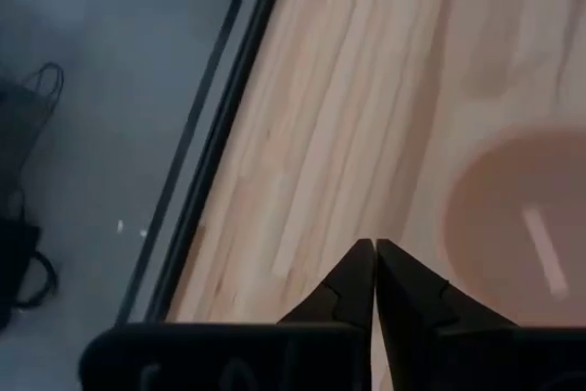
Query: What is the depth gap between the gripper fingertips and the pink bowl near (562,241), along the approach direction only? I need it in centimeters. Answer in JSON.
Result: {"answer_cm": 18.0}
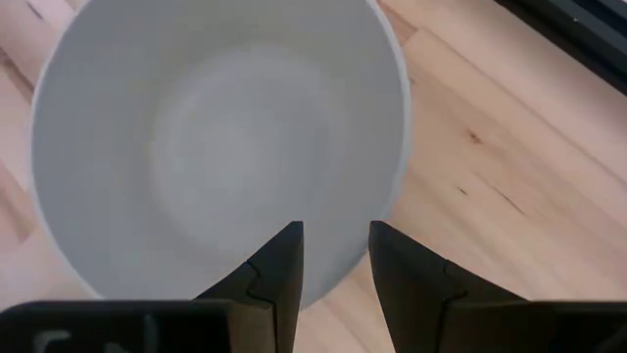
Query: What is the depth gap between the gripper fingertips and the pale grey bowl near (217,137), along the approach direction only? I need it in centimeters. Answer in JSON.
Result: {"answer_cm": 10.1}
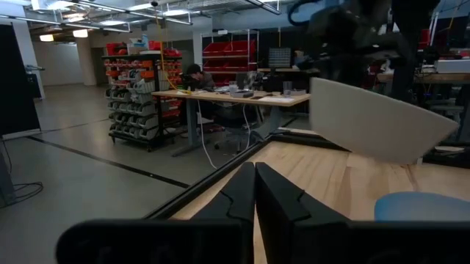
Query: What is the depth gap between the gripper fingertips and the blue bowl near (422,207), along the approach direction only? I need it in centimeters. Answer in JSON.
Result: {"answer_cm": 20.1}
